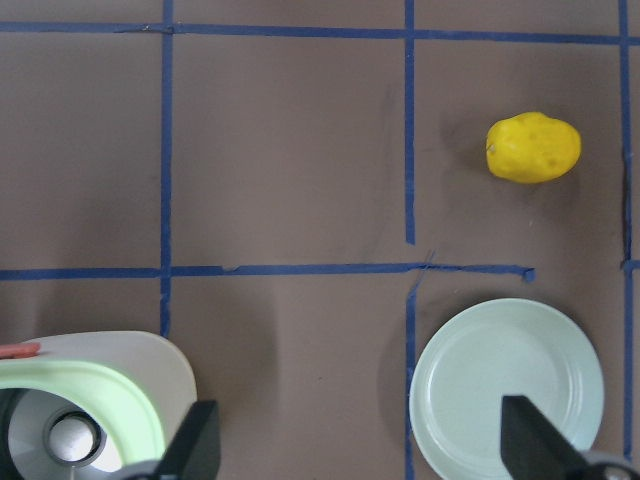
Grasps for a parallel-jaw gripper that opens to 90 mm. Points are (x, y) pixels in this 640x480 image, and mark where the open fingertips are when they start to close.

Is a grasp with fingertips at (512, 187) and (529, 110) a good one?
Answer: Yes

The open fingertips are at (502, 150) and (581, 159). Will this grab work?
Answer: No

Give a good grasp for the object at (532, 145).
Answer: [[518, 191], [539, 109]]

